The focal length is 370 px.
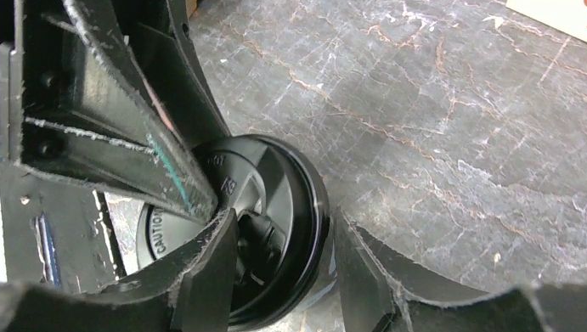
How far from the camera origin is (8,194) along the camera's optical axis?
38.4cm

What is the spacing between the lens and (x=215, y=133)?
18.5cm

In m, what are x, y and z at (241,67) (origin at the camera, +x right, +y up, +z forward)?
(-0.046, 0.087, 0.328)

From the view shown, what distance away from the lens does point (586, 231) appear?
188 mm

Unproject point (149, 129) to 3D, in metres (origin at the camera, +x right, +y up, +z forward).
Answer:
(-0.057, 0.015, 0.146)

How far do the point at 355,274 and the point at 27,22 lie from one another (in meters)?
0.13

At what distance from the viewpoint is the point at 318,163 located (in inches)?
10.30

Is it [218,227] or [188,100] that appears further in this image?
[188,100]

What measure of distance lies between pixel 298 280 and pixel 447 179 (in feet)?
0.43

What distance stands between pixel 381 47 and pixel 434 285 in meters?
0.24

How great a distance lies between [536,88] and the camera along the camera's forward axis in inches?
8.83

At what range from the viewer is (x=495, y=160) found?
21.7cm

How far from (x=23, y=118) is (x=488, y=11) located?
0.28 metres

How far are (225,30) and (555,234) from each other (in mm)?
310

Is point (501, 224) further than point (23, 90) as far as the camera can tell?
Yes

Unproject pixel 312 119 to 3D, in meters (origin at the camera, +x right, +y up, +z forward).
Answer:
(0.014, 0.035, 0.278)

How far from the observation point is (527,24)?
243 mm

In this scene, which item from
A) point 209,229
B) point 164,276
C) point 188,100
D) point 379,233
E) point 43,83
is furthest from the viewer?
point 379,233

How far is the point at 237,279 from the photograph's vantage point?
0.14 m

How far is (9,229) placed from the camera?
36.1 cm

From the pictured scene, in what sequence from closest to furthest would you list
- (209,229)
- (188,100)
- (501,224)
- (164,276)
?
(164,276), (209,229), (188,100), (501,224)

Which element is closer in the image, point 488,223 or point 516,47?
point 488,223

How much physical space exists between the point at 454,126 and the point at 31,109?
224mm
